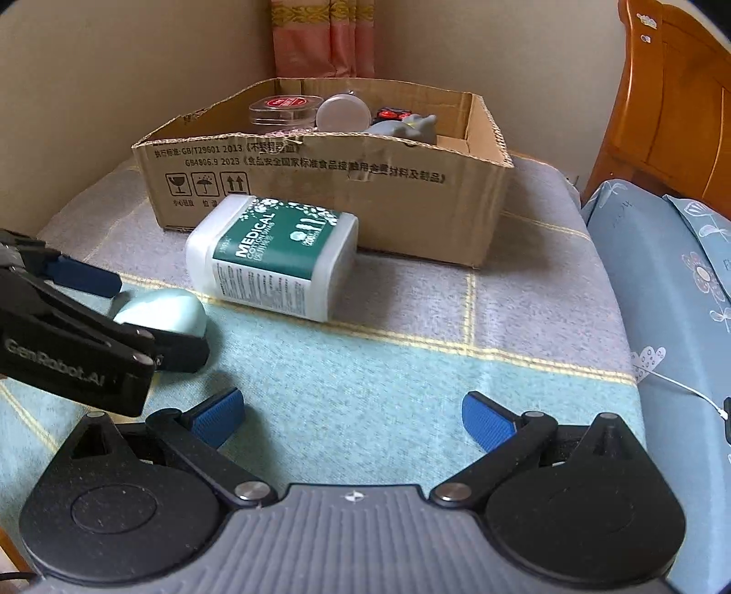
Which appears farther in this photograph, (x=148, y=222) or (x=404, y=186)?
(x=148, y=222)

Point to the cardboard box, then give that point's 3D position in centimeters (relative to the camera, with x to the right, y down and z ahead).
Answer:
(343, 183), at (-0.6, -7.4, 18.3)

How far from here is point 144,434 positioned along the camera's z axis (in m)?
0.078

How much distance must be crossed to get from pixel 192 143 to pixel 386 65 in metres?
0.938

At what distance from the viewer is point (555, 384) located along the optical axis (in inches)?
6.26

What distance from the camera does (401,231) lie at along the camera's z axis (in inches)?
7.87

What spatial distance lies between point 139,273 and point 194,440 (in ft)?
0.618

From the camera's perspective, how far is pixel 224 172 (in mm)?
191

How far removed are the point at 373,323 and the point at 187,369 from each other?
0.329ft

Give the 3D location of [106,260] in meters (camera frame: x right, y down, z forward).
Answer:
(-0.201, -0.043, 0.220)

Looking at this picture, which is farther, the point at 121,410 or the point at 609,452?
the point at 121,410

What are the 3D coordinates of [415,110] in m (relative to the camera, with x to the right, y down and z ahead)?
(0.072, -0.239, 0.345)

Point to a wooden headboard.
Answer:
(676, 105)

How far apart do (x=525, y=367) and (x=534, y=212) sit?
0.178 metres

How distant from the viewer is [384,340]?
0.177 metres

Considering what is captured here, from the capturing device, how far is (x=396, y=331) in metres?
0.181

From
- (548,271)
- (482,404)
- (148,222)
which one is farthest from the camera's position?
(148,222)

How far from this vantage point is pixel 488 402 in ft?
0.383

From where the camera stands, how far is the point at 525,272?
21.6 centimetres
